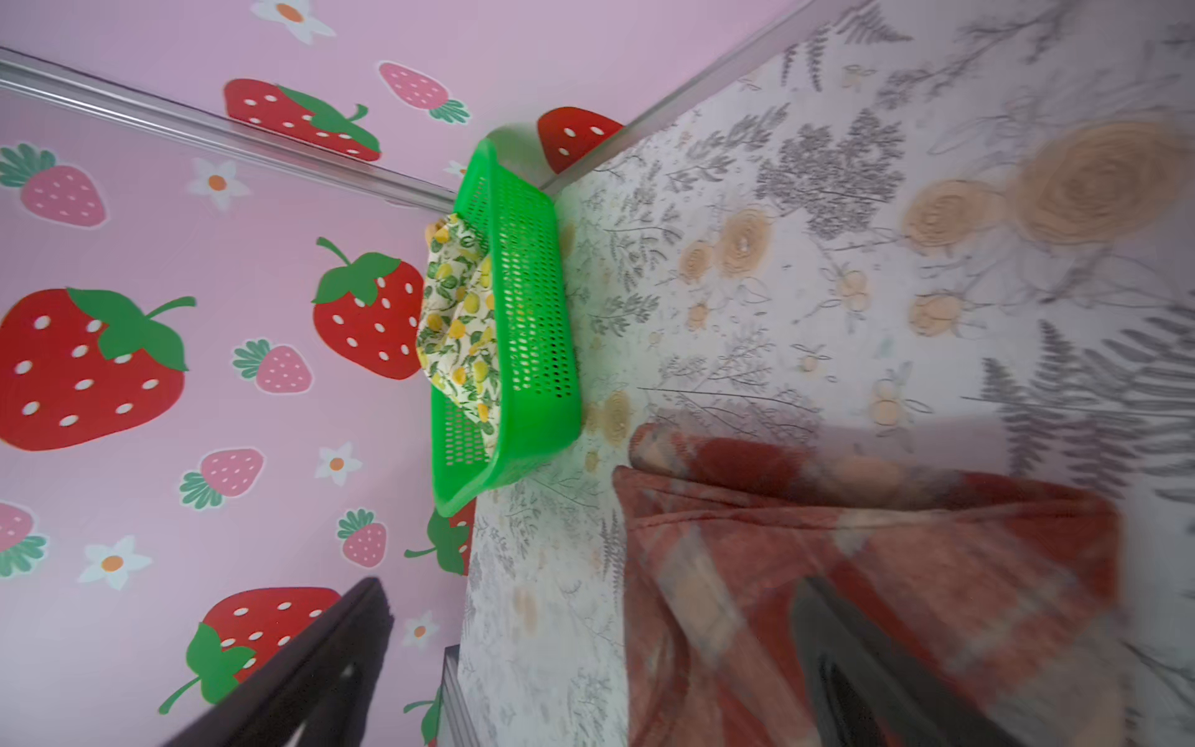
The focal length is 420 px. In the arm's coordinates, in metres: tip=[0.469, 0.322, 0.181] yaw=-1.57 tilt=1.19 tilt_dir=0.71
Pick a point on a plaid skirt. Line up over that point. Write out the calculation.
Plaid skirt: at (873, 582)
Spot straight below the gripper: (862, 564)
Gap right in the picture ≈ 0.002 m
Gap up in the picture ≈ -0.005 m
Picture right, in the arm's axes = (cos(yaw), sin(yaw)) = (cos(-1.57), sin(-1.57)) = (0.001, -1.000)
Picture up, in the arm's axes = (-sin(yaw), cos(yaw)) = (1.000, 0.001)
Move = gap right × picture right + gap up × picture up = 0.002 × (0.001, -1.000) + (-0.005) × (1.000, 0.001) = (-0.005, -0.002) m
Target = tip + move = (0.469, 0.322) + (-0.005, -0.002) = (0.464, 0.320) m
Length of the move = √((-0.005)² + (-0.002)²) = 0.005 m
Lined up before the move (within 0.02 m)? 0.005 < 0.02, so yes
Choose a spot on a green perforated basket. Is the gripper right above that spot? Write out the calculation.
Green perforated basket: at (537, 310)
Spot straight below the gripper: (862, 564)
Gap right in the picture ≈ -0.267 m
Gap up in the picture ≈ 0.198 m
Picture right, in the arm's axes = (cos(yaw), sin(yaw)) = (cos(-1.57), sin(-1.57)) = (0.001, -1.000)
Picture up, in the arm's axes = (-sin(yaw), cos(yaw)) = (1.000, 0.001)
Move = gap right × picture right + gap up × picture up = -0.267 × (0.001, -1.000) + 0.198 × (1.000, 0.001) = (0.198, 0.267) m
Target = tip + move = (0.469, 0.322) + (0.198, 0.267) = (0.667, 0.589) m
Length of the move = √(0.198² + 0.267²) = 0.332 m
Lined up (within 0.02 m)? 0.332 ≥ 0.02, so no
